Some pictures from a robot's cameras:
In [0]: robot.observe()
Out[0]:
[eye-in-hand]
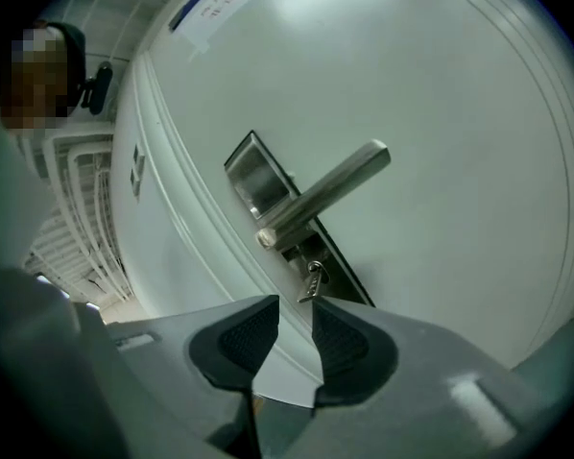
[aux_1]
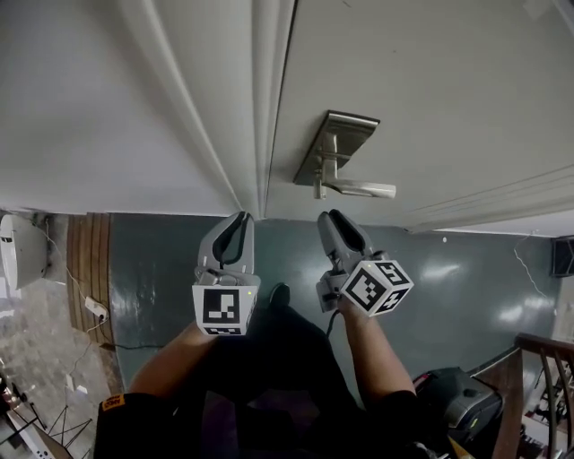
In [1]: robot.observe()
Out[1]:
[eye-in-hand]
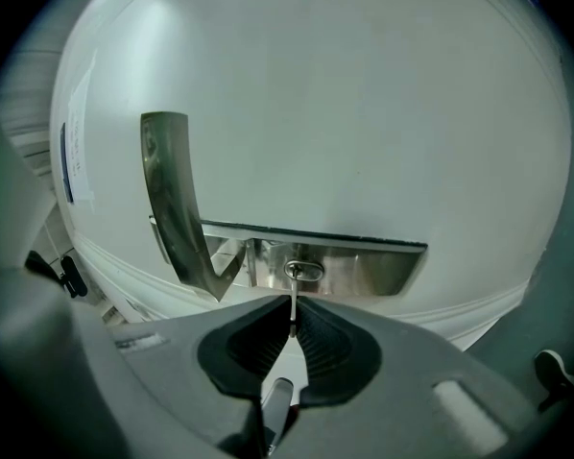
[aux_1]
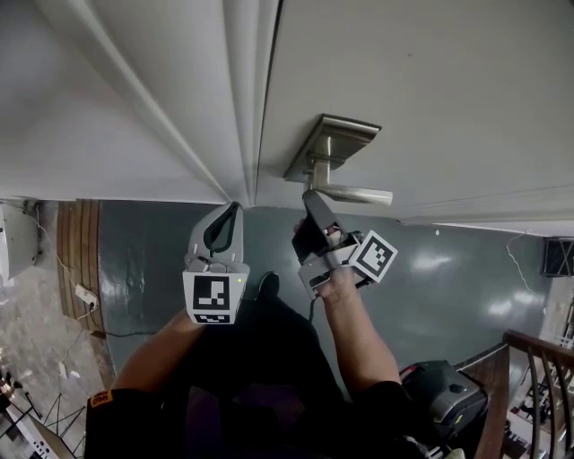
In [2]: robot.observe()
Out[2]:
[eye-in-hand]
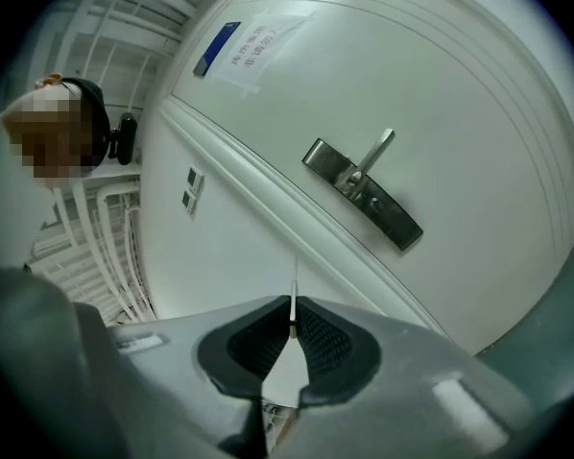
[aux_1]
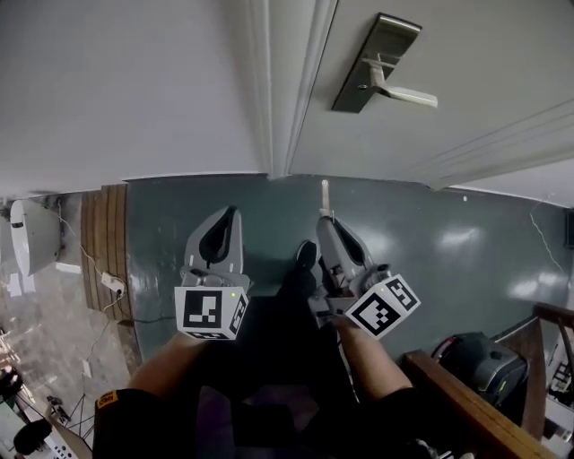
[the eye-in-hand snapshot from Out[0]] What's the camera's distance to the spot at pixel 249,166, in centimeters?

17.7 centimetres

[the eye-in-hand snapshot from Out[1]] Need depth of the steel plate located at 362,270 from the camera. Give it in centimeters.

12.7 centimetres

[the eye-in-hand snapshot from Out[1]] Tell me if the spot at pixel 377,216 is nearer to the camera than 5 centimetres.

No

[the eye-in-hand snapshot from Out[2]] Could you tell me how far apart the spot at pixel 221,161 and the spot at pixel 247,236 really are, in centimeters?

25.1 centimetres

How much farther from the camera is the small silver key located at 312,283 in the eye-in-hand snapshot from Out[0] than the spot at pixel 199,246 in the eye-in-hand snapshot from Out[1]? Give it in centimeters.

7.7 centimetres

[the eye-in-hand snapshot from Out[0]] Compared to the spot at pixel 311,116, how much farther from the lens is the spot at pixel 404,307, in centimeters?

2.6 centimetres

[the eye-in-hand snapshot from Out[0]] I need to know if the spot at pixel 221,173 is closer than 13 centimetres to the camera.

No

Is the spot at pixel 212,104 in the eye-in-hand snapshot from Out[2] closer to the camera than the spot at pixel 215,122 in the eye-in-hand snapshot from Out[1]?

No

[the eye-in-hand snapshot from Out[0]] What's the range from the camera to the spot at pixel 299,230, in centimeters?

17.2 centimetres

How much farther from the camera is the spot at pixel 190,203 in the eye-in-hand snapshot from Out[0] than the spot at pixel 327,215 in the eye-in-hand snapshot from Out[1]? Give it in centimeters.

12.5 centimetres

